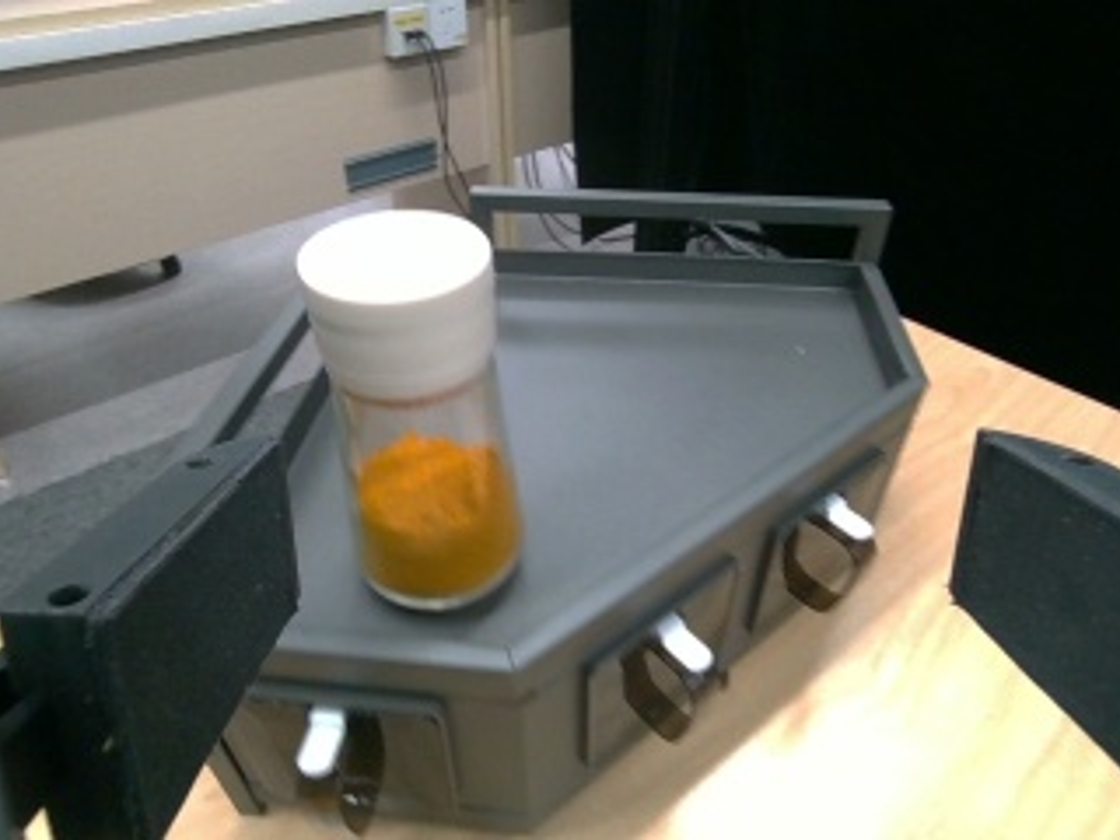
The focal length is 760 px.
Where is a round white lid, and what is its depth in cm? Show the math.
Location: (390, 267)
Endpoints: (308, 309), (490, 299)
Apparent size = √((490 − 308)² + (309 − 299)²) = 182 px
Actual size ≈ 5.1 cm
Depth = focal length × actual size / apparent size = 760 × 5.1 / 182 = 21.3 cm
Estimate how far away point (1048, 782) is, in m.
0.335
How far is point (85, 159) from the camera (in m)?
1.335
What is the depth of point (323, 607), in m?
0.288
